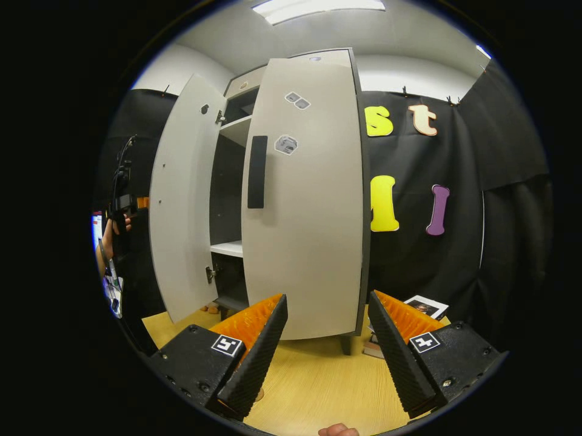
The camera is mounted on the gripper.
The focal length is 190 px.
Comparing the spot at pixel (177, 237) and the white shelf located at (229, 248), the smaller distance from the camera belongs to the spot at pixel (177, 237).
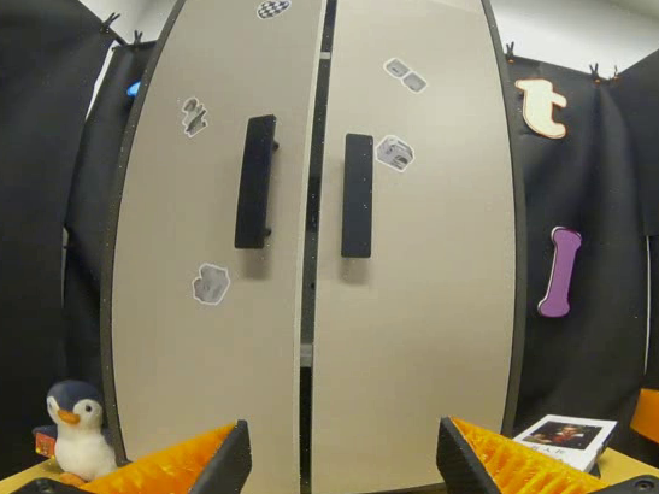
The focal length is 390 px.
Comparing the spot at pixel (223, 145) and the spot at pixel (610, 359), the smaller distance from the camera belongs to the spot at pixel (223, 145).
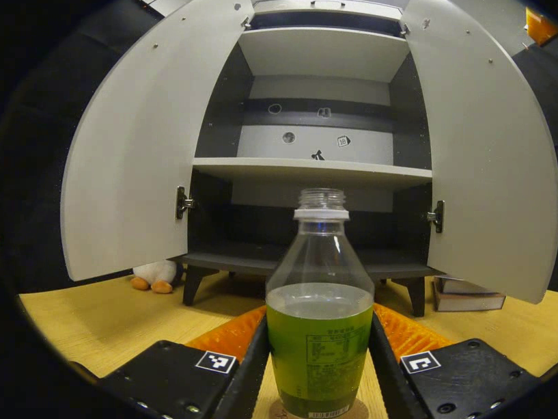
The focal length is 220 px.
Comparing the spot at pixel (235, 67) and the spot at pixel (188, 237), the smaller distance from the camera belongs to the spot at pixel (188, 237).
